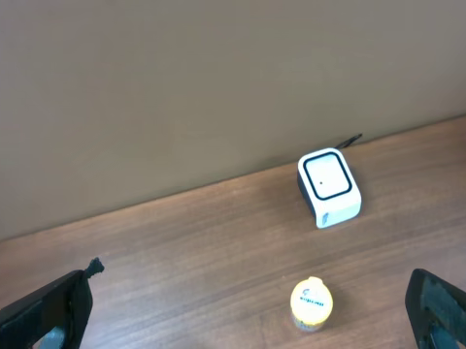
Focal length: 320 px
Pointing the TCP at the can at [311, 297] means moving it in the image down.
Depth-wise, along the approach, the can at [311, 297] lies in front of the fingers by 9.6 inches.
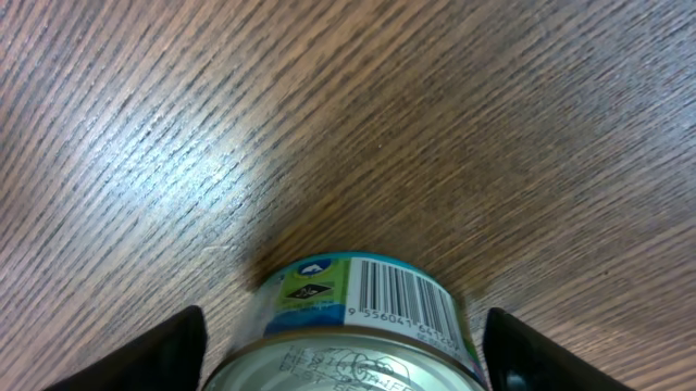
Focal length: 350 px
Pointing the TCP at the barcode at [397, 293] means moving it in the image up.
